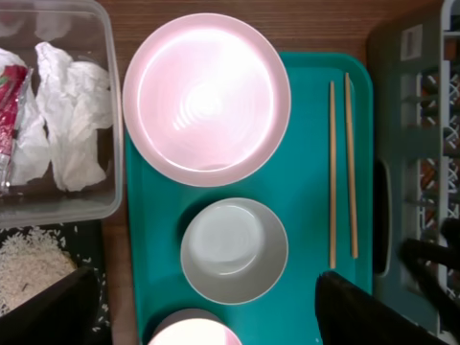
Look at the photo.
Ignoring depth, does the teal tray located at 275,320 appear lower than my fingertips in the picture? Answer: Yep.
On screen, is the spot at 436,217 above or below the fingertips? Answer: The spot at 436,217 appears above the fingertips in the image.
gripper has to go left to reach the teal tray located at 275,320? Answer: nope
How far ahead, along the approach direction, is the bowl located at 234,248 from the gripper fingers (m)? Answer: Roughly 0.235 m.
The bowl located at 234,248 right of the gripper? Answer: yep
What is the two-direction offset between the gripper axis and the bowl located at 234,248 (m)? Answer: Shift 0.032 m to the right and 0.181 m down.
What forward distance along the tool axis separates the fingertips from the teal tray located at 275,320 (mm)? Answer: Something like 210 mm.
